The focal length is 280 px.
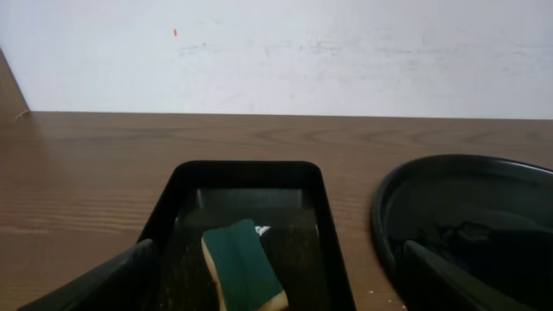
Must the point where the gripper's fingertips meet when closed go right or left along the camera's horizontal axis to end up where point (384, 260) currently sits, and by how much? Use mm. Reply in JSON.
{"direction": "right", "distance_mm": 109}

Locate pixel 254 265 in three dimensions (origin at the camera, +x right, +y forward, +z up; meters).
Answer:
(-0.021, 0.242, -0.095)

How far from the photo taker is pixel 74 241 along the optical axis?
306 mm

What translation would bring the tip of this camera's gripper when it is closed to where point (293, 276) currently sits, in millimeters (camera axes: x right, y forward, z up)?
(15, 176, -83)

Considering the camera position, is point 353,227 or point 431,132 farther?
point 431,132

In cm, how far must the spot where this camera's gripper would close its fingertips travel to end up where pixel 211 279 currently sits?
20.1

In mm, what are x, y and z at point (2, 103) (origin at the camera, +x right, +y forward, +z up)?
(-556, 558, 106)

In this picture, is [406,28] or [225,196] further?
[406,28]

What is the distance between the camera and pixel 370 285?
0.267 metres

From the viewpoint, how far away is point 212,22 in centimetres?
52.2

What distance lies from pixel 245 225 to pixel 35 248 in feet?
0.753

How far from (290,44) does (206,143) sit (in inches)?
9.81

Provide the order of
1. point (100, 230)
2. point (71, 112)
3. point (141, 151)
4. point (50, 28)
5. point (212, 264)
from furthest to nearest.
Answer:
point (71, 112) → point (50, 28) → point (141, 151) → point (100, 230) → point (212, 264)

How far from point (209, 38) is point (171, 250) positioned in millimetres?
404

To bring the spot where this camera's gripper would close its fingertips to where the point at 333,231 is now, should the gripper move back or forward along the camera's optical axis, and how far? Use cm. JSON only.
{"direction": "forward", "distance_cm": 17.9}

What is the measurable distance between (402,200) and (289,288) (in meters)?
0.199

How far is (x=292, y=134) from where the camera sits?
21.04 inches

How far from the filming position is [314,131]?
1.793 feet

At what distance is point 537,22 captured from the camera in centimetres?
51.6

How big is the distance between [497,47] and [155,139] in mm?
672

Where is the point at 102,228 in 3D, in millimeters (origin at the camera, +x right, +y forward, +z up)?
(-206, 324, -84)

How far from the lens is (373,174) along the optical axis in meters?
0.428

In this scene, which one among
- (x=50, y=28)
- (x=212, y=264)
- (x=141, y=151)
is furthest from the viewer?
(x=50, y=28)

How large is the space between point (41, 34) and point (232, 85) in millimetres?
375

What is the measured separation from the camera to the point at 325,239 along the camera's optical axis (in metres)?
0.298

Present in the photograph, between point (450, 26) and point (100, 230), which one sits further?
point (450, 26)

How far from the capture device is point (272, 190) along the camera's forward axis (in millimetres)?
384
